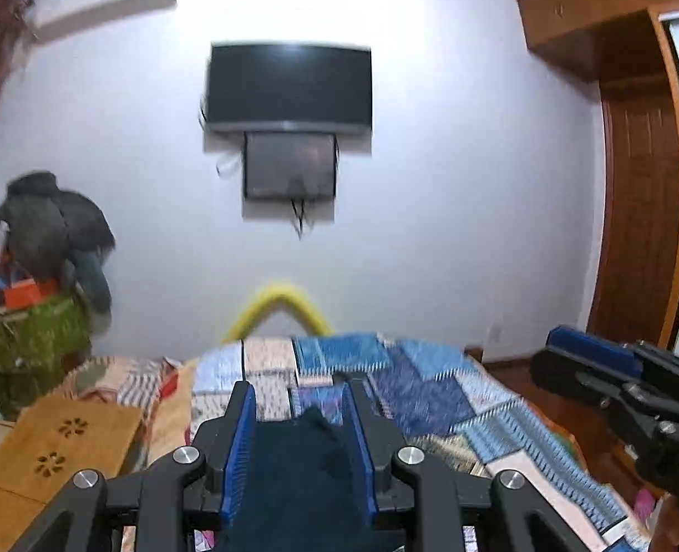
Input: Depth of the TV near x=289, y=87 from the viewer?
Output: 4.4 ft
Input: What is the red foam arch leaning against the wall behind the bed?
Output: The arch is yellow, not red.
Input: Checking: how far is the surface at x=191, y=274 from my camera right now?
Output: 4.9 ft
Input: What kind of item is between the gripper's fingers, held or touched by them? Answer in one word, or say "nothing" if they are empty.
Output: Cloth
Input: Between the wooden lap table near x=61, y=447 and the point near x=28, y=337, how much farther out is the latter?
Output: 1.5 ft
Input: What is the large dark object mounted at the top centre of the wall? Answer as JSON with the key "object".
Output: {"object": "TV"}
